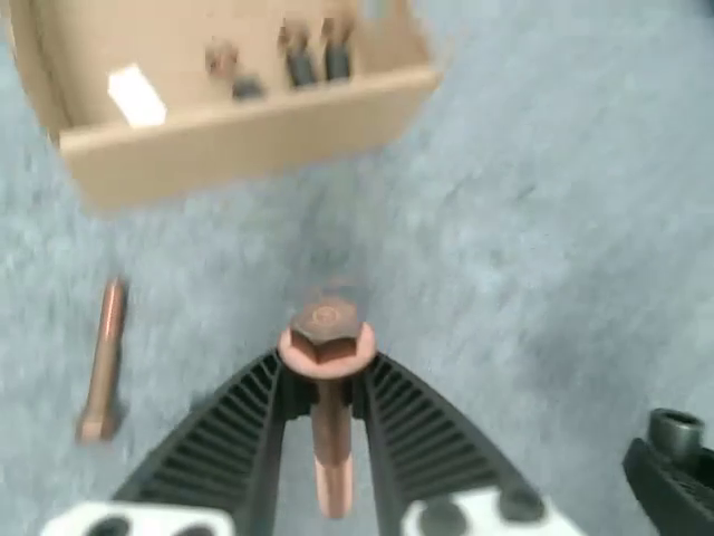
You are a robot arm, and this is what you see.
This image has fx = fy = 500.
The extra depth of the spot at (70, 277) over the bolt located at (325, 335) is 5.6 inches.
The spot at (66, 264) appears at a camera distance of 10.1 inches.
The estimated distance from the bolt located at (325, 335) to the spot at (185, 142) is 6.3 inches.
